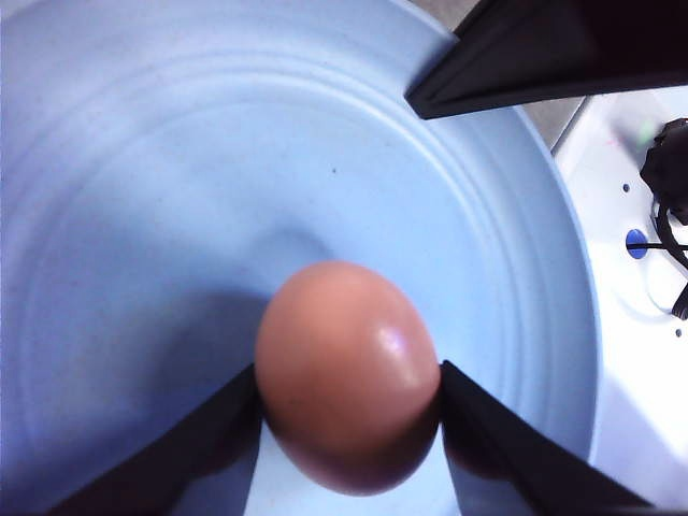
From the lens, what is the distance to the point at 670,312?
0.33 m

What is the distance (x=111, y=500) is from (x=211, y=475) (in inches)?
0.70

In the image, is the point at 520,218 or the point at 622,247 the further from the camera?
the point at 622,247

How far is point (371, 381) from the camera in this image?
0.14 meters

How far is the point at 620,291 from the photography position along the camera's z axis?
31.4cm

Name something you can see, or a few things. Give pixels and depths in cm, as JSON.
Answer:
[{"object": "egg", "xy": [348, 377], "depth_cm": 13.9}]

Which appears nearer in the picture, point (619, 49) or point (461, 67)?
point (619, 49)

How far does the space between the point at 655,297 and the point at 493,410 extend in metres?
0.28

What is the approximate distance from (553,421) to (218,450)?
0.13 metres

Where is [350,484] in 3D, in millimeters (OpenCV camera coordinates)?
(-2, 66, 143)

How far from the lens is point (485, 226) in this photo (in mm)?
181

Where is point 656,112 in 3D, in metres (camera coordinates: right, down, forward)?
(0.209, -0.102, 0.344)

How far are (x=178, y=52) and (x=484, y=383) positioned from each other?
0.15 metres

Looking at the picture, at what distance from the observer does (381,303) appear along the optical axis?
0.15m

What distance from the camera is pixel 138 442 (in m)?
0.18

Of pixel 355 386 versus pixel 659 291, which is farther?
pixel 659 291

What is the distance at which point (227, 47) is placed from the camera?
0.468 feet

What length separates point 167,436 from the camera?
0.286ft
